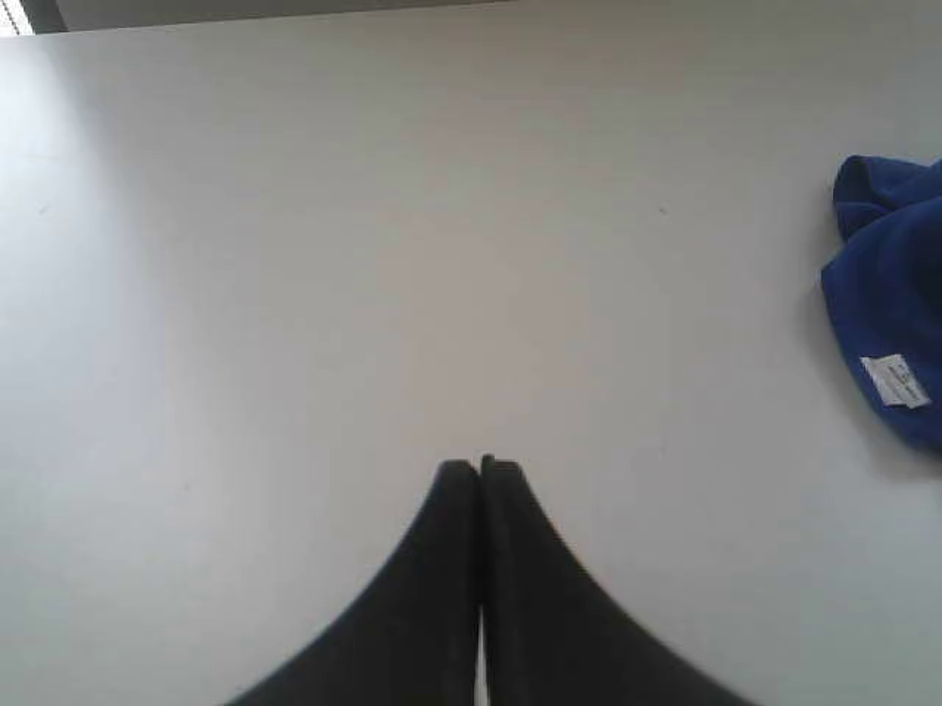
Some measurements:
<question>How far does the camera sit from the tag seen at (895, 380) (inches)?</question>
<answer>Approx. 11.5 in</answer>
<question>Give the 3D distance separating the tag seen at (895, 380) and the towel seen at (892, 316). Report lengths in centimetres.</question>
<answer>Approx. 3.3 cm</answer>
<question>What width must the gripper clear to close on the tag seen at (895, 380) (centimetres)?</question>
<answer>Approx. 1.6 cm</answer>
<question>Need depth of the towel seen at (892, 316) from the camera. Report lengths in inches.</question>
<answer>Approx. 12.2 in</answer>
